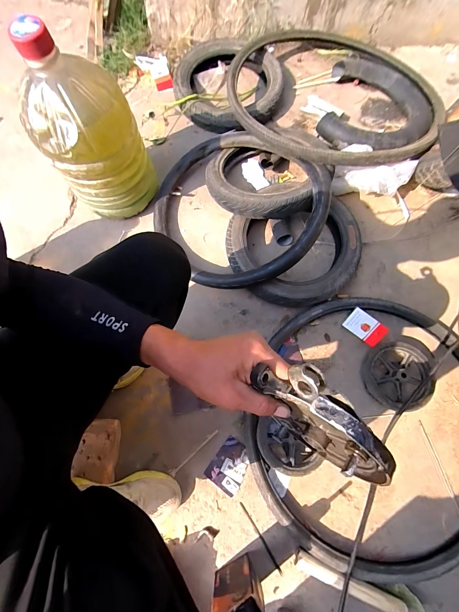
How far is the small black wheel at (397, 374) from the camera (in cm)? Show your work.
Opposite edges: (361, 378), (434, 378)
Actual size ≈ 17.4 cm
Size in pixels = 434 − 361 = 73 px
Focal length ≈ 270 px
Depth = focal length × actual size ÷ size in pixels = 270 × 17.4 ÷ 73 = 64.4 cm
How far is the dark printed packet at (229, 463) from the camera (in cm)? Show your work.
Opposite edges: (244, 445), (216, 486)
Actual size ≈ 11.3 cm
Size in pixels = √((244 − 216)² + (486 − 445)²) = 50 px
Depth = focal length × actual size ÷ size in pixels = 270 × 11.3 ÷ 50 = 61.0 cm
